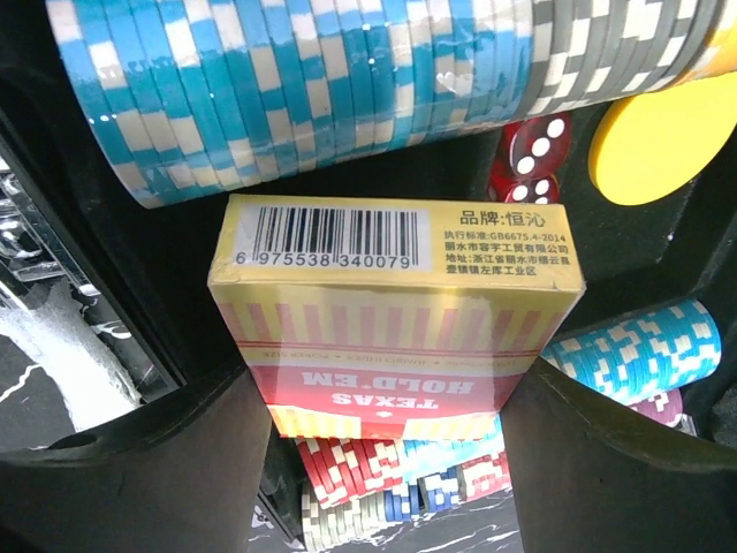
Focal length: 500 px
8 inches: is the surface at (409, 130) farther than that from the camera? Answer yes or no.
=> no
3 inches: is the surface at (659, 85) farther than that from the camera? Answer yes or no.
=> yes
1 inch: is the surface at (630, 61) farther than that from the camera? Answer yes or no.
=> yes
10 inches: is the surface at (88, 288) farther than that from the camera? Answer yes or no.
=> no
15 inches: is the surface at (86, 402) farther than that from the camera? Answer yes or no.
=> no
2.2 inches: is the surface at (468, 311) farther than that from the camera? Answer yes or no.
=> yes
